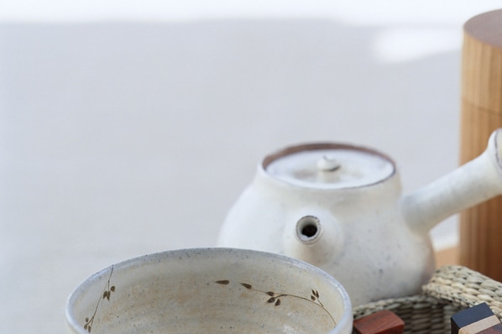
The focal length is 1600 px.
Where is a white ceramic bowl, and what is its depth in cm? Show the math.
Pixel: (210, 331)
Opposite edges: (71, 333), (351, 326)
Apparent size = sqrt((351 - 71)^2 + (333 - 326)^2) = 280 px
Real size ≈ 11.3 cm
Distance = focal length * real size / apparent size = 1600 * 11.3 / 280 = 64.6 cm
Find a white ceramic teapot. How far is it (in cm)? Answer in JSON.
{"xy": [364, 211], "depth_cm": 72.9}
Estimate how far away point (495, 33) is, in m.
0.760
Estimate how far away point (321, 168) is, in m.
0.741
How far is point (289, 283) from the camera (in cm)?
65.6
